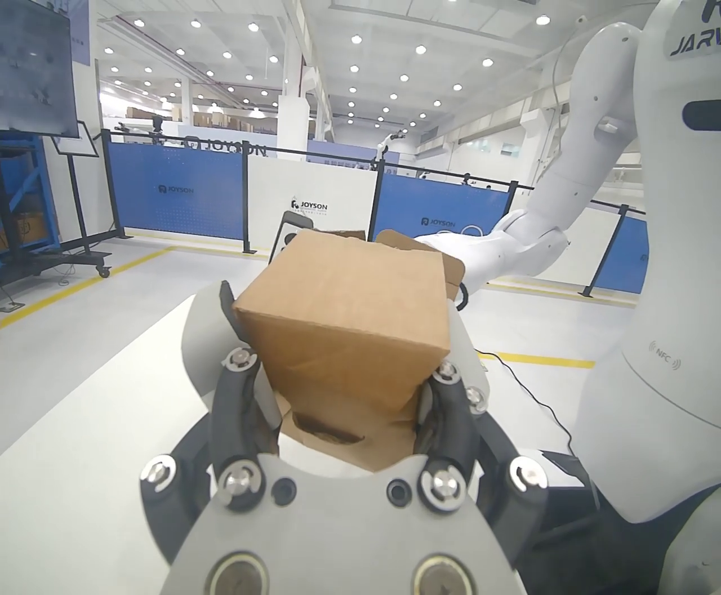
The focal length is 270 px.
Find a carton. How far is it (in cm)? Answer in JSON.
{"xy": [344, 321], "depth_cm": 8.9}
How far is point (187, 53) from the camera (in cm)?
438.4
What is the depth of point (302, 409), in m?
0.120
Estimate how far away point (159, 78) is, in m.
4.339
